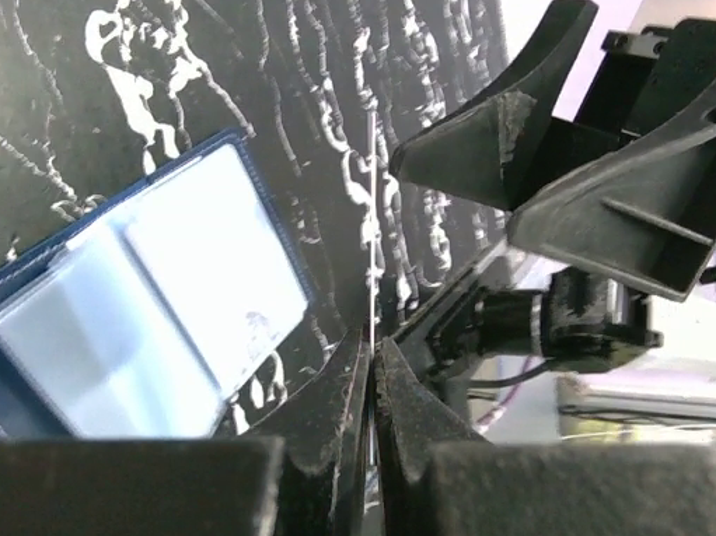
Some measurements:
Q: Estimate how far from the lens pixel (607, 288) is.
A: 44 centimetres.
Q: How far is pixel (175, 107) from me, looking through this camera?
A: 24 centimetres.
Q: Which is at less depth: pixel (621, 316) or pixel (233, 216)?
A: Pixel (233, 216).
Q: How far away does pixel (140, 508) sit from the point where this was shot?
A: 3 centimetres.
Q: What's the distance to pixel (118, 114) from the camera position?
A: 22 centimetres.
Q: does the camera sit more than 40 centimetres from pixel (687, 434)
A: Yes.
